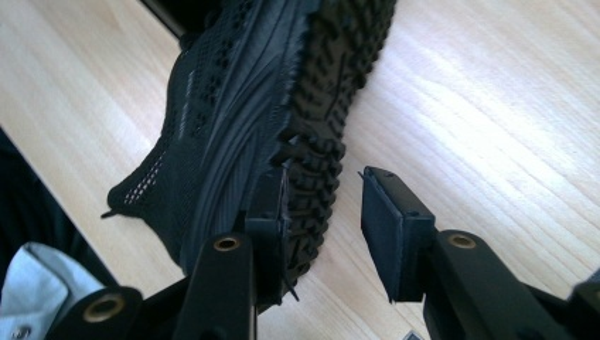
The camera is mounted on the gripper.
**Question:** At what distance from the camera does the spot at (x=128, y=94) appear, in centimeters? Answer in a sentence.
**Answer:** In this image, the depth of the spot at (x=128, y=94) is roughly 22.5 cm.

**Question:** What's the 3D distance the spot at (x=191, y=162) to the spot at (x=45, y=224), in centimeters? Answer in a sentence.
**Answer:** As the crow flies, the spot at (x=191, y=162) to the spot at (x=45, y=224) is 26.1 cm.

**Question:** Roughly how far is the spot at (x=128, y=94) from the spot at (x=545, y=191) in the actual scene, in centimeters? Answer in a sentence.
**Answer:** The spot at (x=128, y=94) and the spot at (x=545, y=191) are 28.1 cm apart.

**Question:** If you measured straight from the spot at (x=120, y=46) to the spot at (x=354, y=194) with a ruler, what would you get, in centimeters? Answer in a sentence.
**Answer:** The vector from the spot at (x=120, y=46) to the spot at (x=354, y=194) has a length of 20.5 cm.

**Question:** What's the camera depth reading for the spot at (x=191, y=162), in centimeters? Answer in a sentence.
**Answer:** Along the camera's viewing axis, the spot at (x=191, y=162) is 13.5 cm out.

